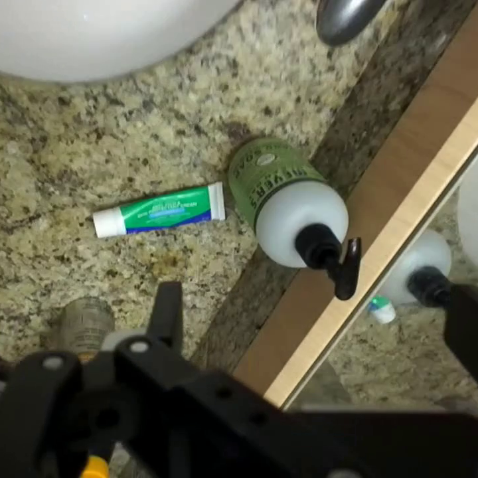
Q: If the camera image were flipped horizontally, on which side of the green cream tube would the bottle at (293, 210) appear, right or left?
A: left
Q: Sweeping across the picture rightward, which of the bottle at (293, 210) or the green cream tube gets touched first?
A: the green cream tube
